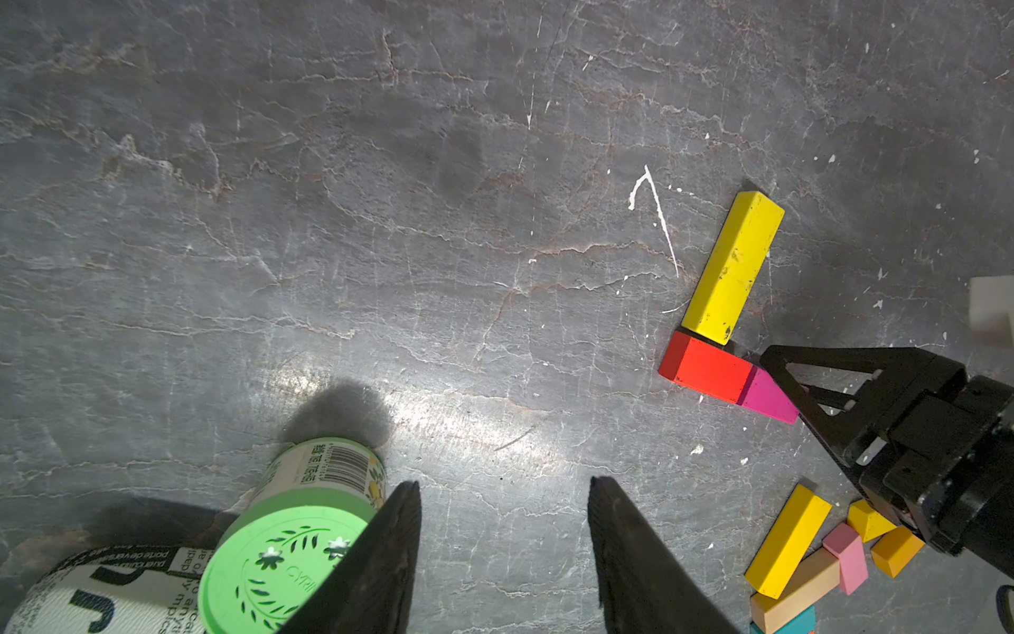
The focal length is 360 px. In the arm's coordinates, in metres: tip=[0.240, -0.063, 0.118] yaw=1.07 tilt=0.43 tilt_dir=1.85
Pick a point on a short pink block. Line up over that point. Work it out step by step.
Short pink block: at (843, 542)
Where the gripper would land: (446, 370)
Error right in the picture ≈ 0.354 m
Error up in the picture ≈ -0.192 m
Picture right, in the arm's axes = (cos(yaw), sin(yaw)) = (cos(1.07), sin(1.07)) = (0.480, 0.877)
Picture up, in the arm's axes = (-sin(yaw), cos(yaw)) = (-0.877, 0.480)
Move = error right * picture right + error up * picture up = 0.354 * (0.480, 0.877) + (-0.192) * (-0.877, 0.480) = (0.338, 0.218) m
Goal = tip + move = (0.240, -0.063) + (0.338, 0.218) = (0.578, 0.155) m
Length of the move = sqrt(0.338^2 + 0.218^2) = 0.402 m
Lined up already (within 0.02 m)? 0.402 >= 0.02, so no
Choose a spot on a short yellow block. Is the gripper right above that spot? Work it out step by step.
Short yellow block: at (867, 522)
Where the gripper would land: (446, 370)
Error right in the picture ≈ 0.376 m
Error up in the picture ≈ -0.175 m
Picture right, in the arm's axes = (cos(yaw), sin(yaw)) = (cos(1.07), sin(1.07)) = (0.480, 0.877)
Picture up, in the arm's axes = (-sin(yaw), cos(yaw)) = (-0.877, 0.480)
Move = error right * picture right + error up * picture up = 0.376 * (0.480, 0.877) + (-0.175) * (-0.877, 0.480) = (0.334, 0.246) m
Goal = tip + move = (0.240, -0.063) + (0.334, 0.246) = (0.574, 0.183) m
Length of the move = sqrt(0.334^2 + 0.246^2) = 0.415 m
Lined up (within 0.02 m)? 0.415 >= 0.02, so no
